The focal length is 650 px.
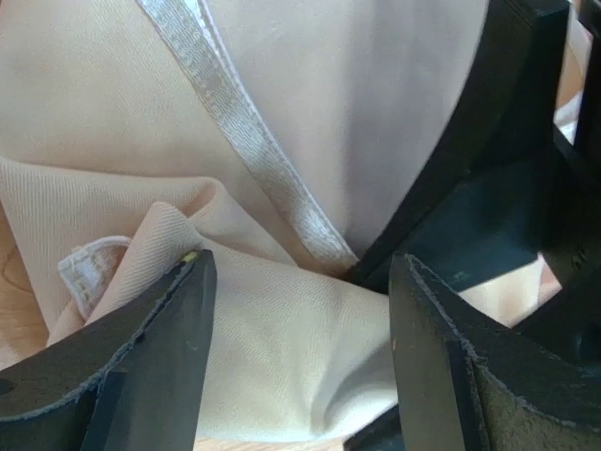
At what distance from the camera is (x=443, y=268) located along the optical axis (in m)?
0.20

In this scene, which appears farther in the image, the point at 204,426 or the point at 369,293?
the point at 369,293

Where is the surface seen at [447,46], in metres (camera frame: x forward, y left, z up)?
(0.229, -0.053, 0.064)

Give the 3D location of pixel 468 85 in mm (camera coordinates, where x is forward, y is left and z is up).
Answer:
(171, -45, 37)

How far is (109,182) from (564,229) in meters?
0.12

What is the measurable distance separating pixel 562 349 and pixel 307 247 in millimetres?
82

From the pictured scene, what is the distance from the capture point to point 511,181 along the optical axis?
0.18 m

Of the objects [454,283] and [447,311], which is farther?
[454,283]

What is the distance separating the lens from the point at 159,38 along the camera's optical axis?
15.6 cm

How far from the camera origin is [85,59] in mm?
145

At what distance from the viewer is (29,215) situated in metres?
0.14

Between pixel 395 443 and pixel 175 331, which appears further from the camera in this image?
pixel 395 443

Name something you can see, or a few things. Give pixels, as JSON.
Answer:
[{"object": "glossy hem band", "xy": [179, 17]}]

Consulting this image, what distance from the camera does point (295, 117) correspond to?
0.19 m

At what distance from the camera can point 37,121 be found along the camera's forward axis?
0.461 feet

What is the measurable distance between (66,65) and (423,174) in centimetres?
9.8

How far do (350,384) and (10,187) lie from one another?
0.333ft

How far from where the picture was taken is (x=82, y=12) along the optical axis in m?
0.14
